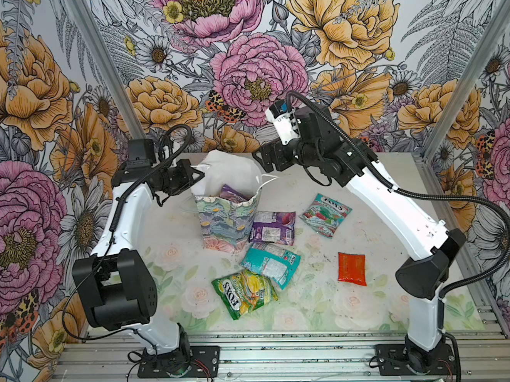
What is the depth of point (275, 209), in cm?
106.5
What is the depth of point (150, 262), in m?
0.934
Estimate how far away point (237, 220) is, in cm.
81.8
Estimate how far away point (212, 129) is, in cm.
117.9
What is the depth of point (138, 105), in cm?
108.6
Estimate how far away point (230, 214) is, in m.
0.805
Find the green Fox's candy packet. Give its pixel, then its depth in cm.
(247, 288), 84.5 cm
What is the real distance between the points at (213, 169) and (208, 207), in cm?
15.2
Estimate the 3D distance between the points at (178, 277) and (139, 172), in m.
0.431
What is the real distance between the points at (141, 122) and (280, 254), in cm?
74.8
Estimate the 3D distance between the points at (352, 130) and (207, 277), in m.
0.781
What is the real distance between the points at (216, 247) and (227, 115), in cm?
49.9
